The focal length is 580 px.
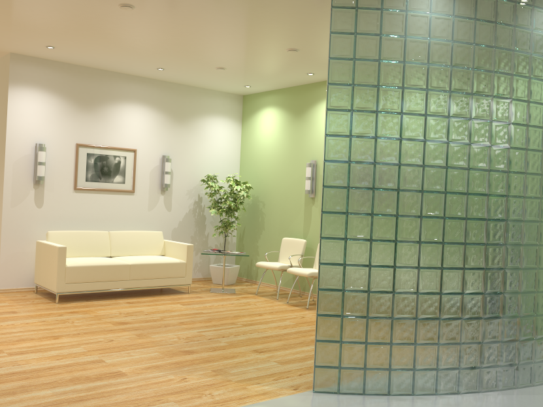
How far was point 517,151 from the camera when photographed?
16.0ft

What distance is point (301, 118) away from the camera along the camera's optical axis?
9349 millimetres

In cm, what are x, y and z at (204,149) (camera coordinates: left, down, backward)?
(116, -95, -1005)

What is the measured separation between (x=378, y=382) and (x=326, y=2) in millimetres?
3407

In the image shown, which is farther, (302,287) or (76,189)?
(302,287)

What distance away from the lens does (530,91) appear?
4.92m

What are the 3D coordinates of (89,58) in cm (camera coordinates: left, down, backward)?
(258, -205, -808)

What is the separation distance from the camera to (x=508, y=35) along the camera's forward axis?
481cm

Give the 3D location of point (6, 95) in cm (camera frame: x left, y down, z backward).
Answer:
(372, -152, -796)

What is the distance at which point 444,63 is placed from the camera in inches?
182

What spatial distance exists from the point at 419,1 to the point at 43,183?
5931mm

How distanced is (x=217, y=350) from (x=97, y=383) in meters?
1.42

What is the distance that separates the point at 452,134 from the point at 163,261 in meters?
5.03

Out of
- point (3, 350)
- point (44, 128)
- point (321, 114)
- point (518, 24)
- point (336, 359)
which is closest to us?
point (336, 359)

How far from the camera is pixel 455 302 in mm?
4685

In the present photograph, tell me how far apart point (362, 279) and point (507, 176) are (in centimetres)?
150

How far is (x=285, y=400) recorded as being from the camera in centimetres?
432

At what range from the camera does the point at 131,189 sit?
916 centimetres

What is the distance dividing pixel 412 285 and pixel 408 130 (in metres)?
1.21

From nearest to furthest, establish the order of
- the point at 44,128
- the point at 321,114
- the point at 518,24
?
1. the point at 518,24
2. the point at 44,128
3. the point at 321,114

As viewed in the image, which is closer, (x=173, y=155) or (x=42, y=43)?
(x=42, y=43)

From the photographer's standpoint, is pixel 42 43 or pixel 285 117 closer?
pixel 42 43

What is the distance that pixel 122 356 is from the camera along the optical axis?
5.20 m
